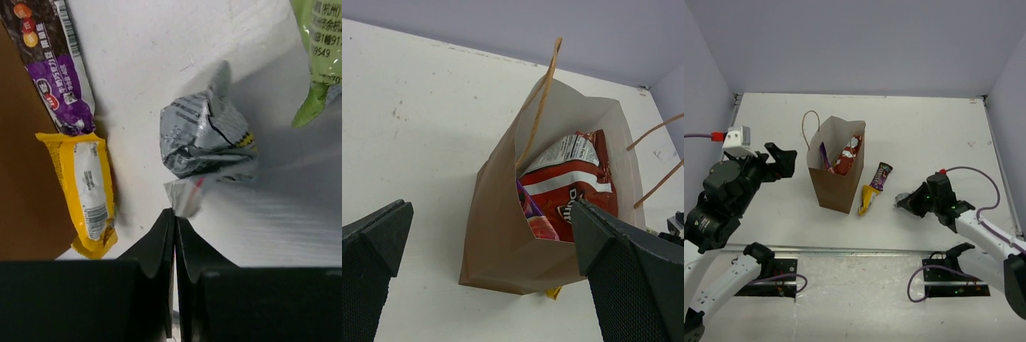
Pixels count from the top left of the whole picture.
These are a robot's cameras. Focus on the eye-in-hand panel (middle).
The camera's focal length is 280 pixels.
[request] Compute the norm of the vector from the purple-pink pouch at (536,217) to the spot at pixel (548,51).
[reply] Around 59.6 centimetres
[request] distance camera the spot at pixel (458,170)
[reply] Around 52.7 centimetres
[request] Which lies at the greater depth: the spot at pixel (471,11) or the purple-pink pouch at (536,217)?
[reply] The spot at pixel (471,11)
[request] Can you tell how far the spot at pixel (598,134) is from the camera?
[reply] Around 37.8 centimetres
[request] What is the distance between the camera and the spot at pixel (427,328)?
[reply] Around 39.1 centimetres
[request] Report the point-to-point distance between the spot at pixel (427,328) and the spot at pixel (458,170).
[reply] Around 26.7 centimetres
[request] Which is nearer to us in this shot, the spot at pixel (548,51) or the spot at pixel (604,136)?
[reply] The spot at pixel (604,136)
[request] does the spot at pixel (420,109) exceed 30 centimetres in distance from the camera
[reply] Yes
